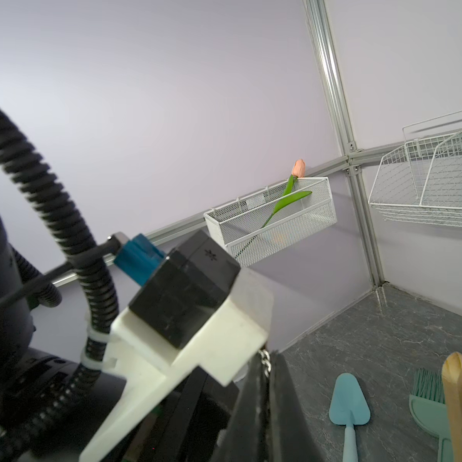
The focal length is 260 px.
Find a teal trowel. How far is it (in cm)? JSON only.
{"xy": [348, 409], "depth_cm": 47.4}
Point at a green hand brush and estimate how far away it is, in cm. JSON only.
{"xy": [427, 406], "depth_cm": 44.0}
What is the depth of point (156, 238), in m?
0.573
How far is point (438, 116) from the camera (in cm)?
52.2
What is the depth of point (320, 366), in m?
0.597
